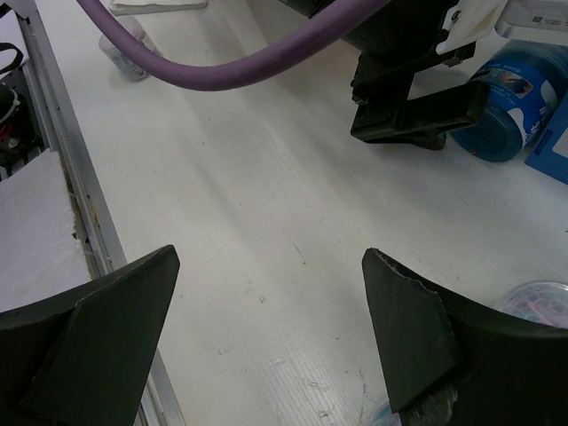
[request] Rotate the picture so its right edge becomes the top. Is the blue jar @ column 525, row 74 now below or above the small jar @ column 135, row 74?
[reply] Above
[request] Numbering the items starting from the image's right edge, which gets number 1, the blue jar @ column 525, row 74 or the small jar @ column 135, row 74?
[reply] The blue jar
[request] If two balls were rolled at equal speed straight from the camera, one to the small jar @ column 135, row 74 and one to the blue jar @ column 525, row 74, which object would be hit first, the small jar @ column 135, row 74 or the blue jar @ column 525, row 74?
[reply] The blue jar
